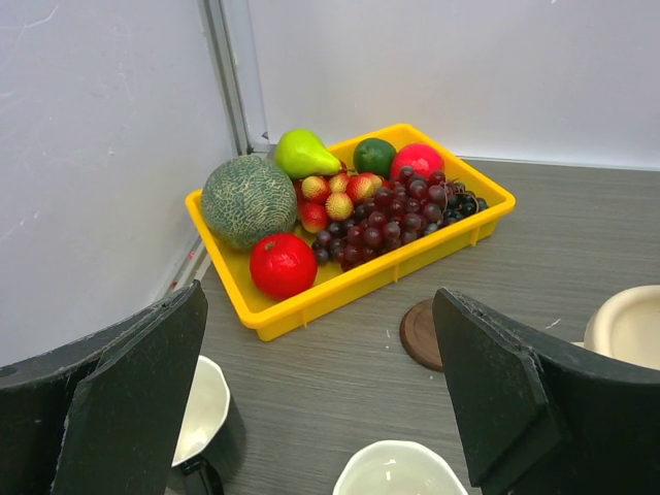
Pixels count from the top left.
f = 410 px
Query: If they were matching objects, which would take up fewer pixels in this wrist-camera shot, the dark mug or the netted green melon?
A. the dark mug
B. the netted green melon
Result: B. the netted green melon
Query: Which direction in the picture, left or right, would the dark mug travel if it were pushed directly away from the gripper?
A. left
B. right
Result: A. left
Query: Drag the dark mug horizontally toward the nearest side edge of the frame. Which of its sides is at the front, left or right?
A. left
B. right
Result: A. left
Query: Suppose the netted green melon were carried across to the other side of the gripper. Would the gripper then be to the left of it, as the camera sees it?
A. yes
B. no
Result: A. yes
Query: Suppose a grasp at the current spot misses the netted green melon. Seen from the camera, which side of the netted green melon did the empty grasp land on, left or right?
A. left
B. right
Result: B. right
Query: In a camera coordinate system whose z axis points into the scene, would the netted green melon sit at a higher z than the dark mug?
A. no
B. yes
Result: B. yes
